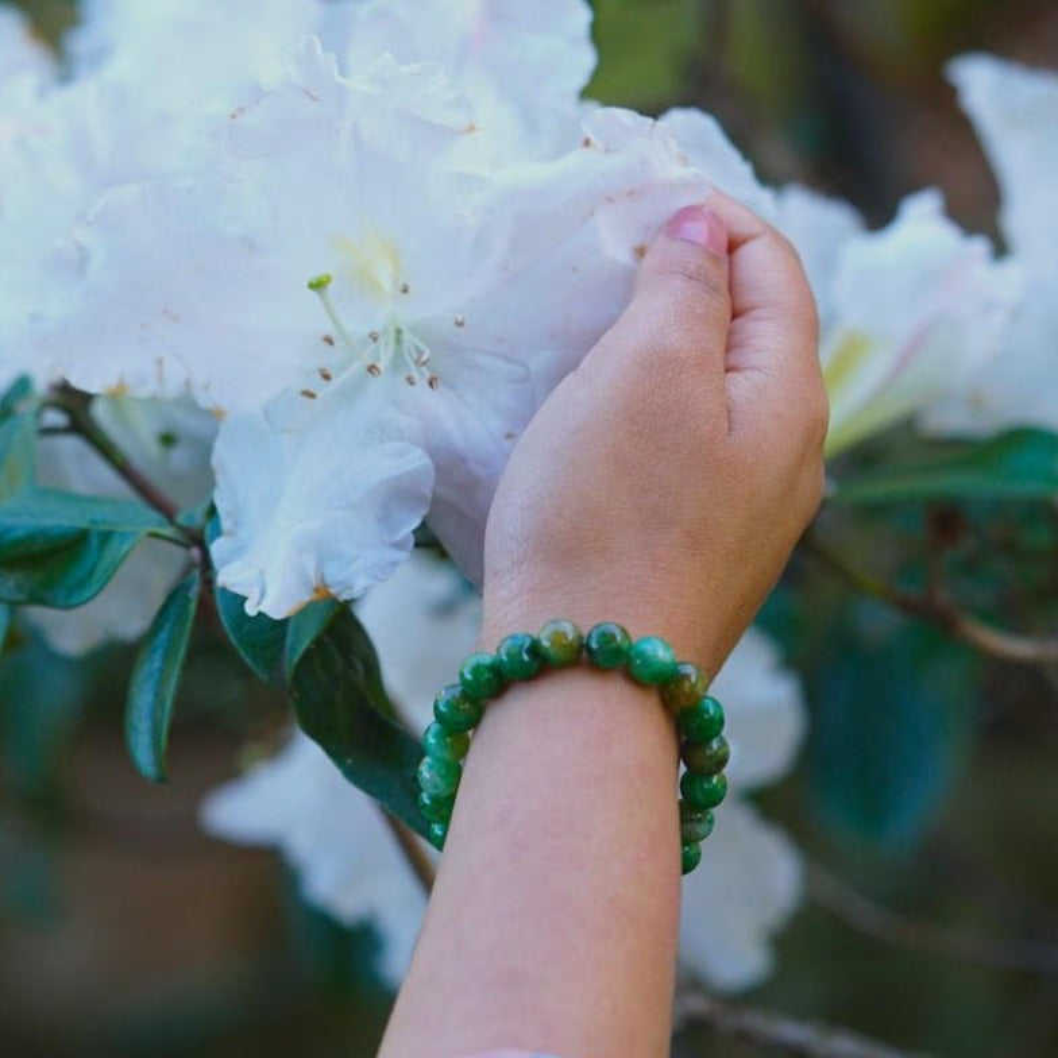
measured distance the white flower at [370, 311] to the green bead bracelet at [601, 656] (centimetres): 12.6
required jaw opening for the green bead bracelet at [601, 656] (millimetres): 66
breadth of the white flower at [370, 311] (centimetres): 12.9
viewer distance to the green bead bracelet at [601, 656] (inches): 21.2
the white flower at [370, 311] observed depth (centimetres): 61.3
